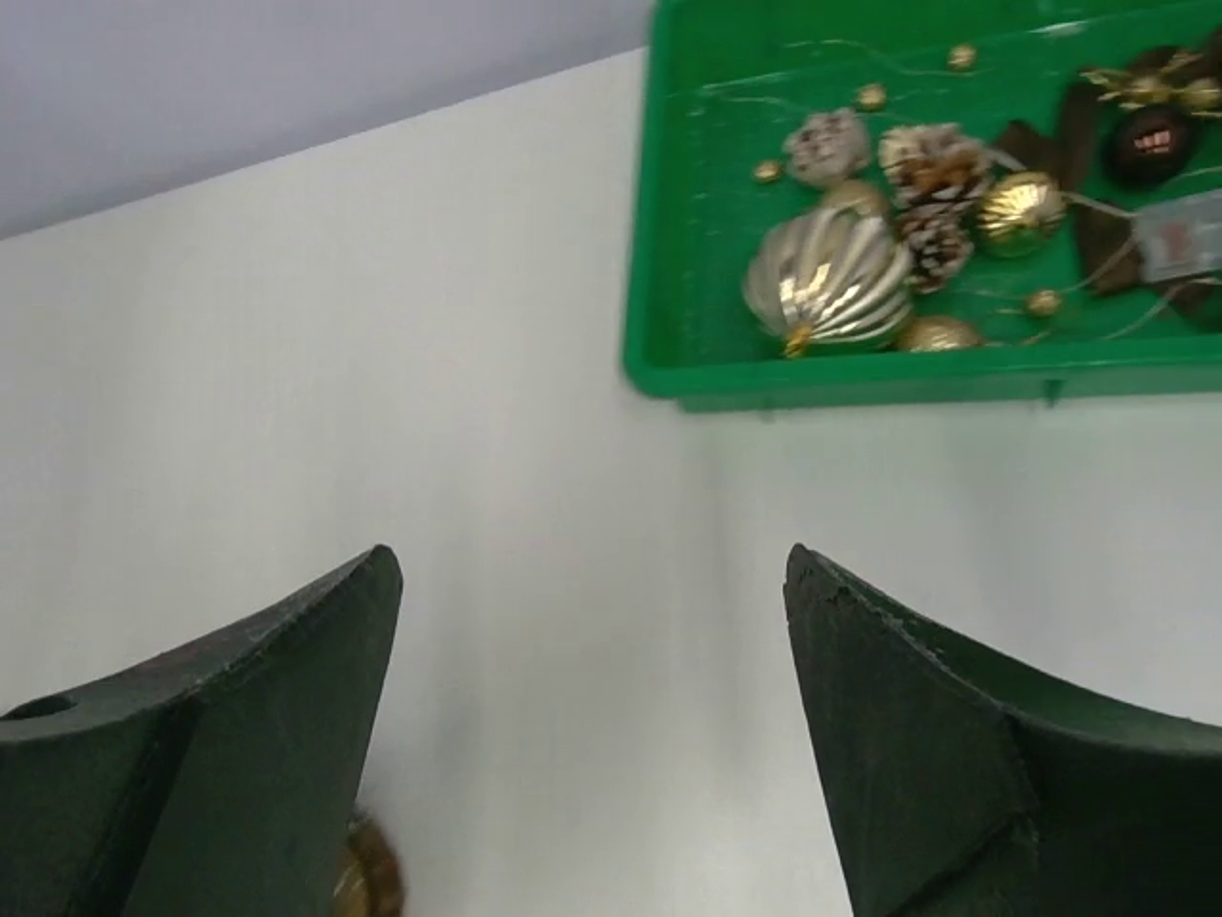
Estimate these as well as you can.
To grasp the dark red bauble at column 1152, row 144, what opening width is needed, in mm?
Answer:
Just about 34 millimeters.
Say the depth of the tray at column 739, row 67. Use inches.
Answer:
It's 17.3 inches away.
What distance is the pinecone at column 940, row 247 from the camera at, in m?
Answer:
About 0.341 meters from the camera.
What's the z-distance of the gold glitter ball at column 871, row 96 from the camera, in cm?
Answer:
Looks like 40.9 centimeters.
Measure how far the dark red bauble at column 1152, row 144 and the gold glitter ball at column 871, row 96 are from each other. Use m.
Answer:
0.139 meters
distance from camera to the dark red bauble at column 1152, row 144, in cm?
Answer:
About 33.2 centimeters.
